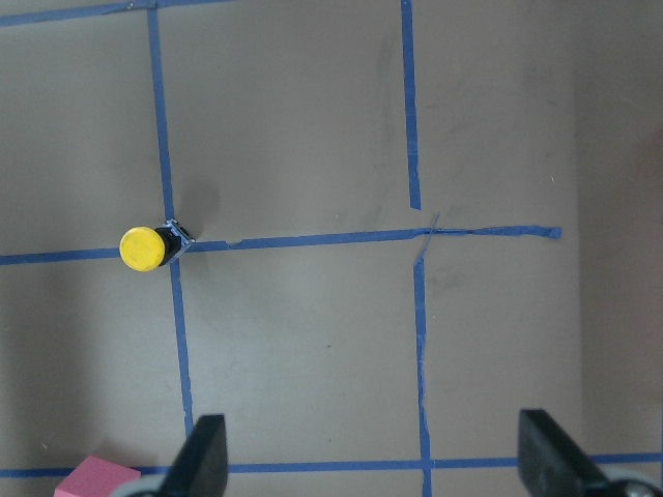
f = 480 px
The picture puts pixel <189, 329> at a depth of 49.1 centimeters.
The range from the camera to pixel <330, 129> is 45.8 centimeters.
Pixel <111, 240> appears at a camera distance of 48.7 centimeters.
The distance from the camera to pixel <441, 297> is 46.9 centimeters.
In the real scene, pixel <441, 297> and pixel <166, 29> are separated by 37.0 centimeters, point to point.
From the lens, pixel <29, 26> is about 46.8 centimeters away.
